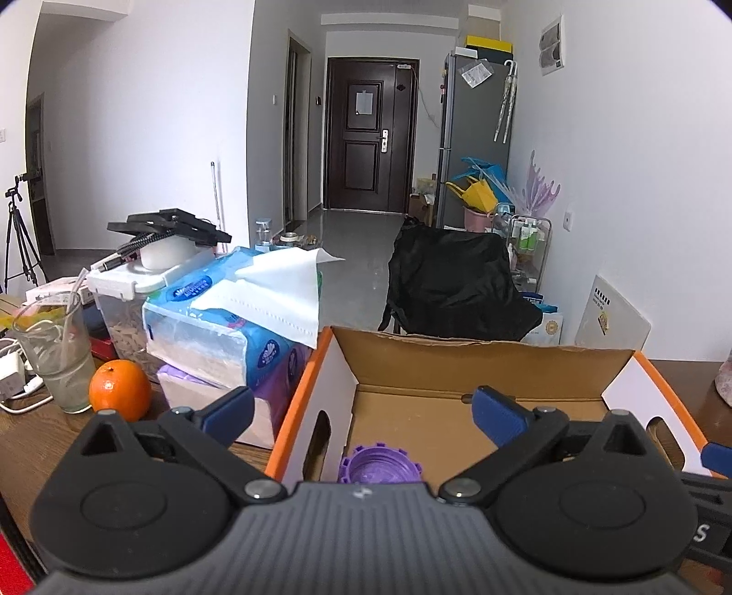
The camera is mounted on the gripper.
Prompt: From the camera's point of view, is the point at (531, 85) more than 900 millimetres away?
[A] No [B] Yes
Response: [B]

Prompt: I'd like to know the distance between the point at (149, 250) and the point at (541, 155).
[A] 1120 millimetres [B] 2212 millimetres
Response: [B]

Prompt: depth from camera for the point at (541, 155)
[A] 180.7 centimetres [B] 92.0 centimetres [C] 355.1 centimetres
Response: [A]

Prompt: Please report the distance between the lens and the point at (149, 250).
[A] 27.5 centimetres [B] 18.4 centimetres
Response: [A]

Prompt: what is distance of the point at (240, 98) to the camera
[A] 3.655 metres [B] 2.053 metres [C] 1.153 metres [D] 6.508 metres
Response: [B]

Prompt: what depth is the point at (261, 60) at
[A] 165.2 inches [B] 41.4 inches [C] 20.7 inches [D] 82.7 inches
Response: [D]

